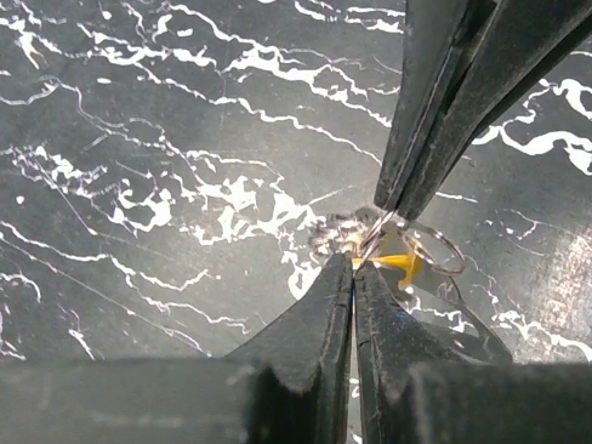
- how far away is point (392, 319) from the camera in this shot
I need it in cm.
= 9.5
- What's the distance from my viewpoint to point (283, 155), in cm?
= 35.8
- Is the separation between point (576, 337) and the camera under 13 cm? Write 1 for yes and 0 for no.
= 0
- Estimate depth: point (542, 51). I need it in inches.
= 3.7
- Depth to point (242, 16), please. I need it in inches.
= 15.7
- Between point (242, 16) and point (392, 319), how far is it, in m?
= 0.354
